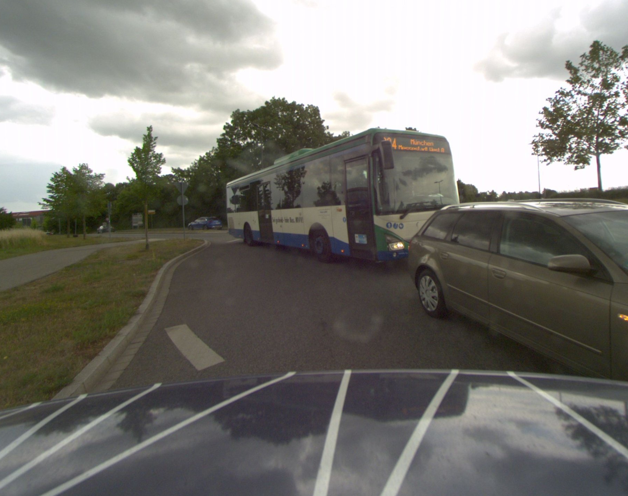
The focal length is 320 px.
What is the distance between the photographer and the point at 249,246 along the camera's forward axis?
44.4 feet

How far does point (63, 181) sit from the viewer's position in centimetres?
3103

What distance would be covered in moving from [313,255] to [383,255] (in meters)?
3.03

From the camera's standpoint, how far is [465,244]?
3.75 meters

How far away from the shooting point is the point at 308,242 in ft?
28.9

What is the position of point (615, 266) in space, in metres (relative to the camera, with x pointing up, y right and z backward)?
(-0.20, 3.02, -2.90)

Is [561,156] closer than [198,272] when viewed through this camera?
No

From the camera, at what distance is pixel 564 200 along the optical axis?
1404 centimetres

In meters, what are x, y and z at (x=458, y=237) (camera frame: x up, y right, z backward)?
(0.12, 1.68, -3.50)

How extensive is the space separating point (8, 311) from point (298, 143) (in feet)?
110

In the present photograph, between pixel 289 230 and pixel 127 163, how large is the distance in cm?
876

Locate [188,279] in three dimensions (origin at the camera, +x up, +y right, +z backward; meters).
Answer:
(-0.75, -3.08, -8.50)

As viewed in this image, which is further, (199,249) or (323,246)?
(199,249)

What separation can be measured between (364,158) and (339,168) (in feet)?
2.59

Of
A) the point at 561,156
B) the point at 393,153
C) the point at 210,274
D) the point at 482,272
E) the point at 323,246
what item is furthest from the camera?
the point at 561,156

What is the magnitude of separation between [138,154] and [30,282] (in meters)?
6.69

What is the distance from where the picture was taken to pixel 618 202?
37.8ft

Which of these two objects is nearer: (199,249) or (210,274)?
(210,274)

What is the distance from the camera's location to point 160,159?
46.1 feet

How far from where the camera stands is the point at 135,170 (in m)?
13.7

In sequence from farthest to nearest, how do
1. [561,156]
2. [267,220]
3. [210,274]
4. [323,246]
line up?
[561,156] > [267,220] > [210,274] > [323,246]

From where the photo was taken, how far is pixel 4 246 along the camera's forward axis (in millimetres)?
19606

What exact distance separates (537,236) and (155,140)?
15214mm
